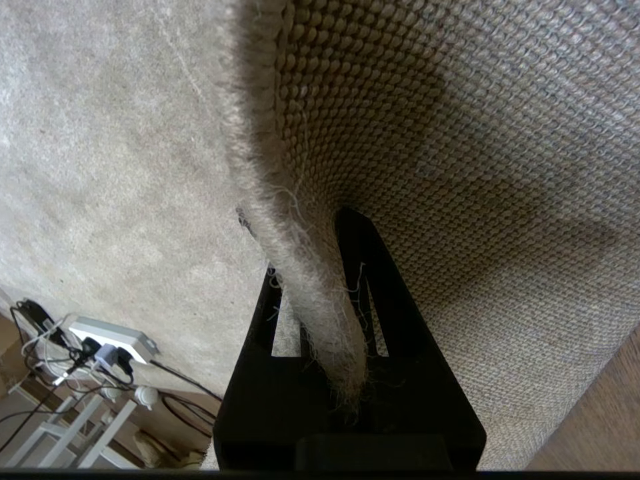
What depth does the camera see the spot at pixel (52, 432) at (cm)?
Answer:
112.2
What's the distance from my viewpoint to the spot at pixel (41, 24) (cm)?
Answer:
33.2
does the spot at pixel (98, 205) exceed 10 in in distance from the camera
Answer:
Yes
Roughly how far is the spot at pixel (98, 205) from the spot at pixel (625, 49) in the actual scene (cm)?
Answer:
49.1
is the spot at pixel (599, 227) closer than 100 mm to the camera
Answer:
No
